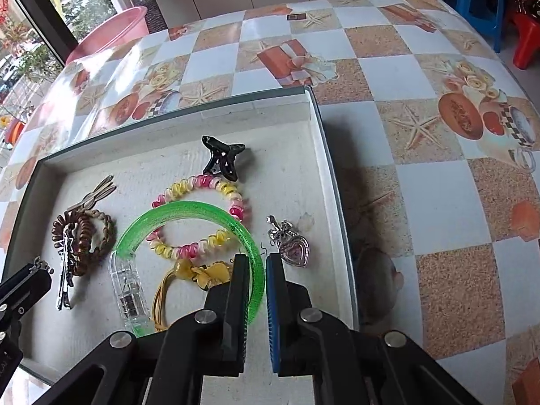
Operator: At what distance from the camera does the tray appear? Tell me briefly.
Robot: The tray appears at a camera distance of 7.5 inches.
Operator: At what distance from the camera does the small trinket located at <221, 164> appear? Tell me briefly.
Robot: The small trinket located at <221, 164> appears at a camera distance of 7.3 inches.
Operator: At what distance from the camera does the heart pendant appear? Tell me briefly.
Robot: The heart pendant appears at a camera distance of 6.2 inches.
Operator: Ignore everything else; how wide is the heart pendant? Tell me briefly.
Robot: From the image, the width of the heart pendant is estimated at 0.7 inches.
